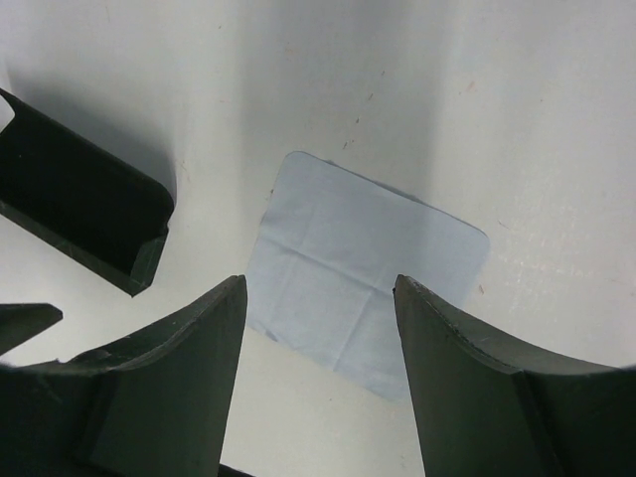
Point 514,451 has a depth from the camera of 62 mm.
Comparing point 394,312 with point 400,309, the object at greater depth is point 394,312.
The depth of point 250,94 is 245 mm.
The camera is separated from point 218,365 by 110 mm.
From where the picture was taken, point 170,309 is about 310 mm away.
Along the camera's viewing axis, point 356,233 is 248 mm out.
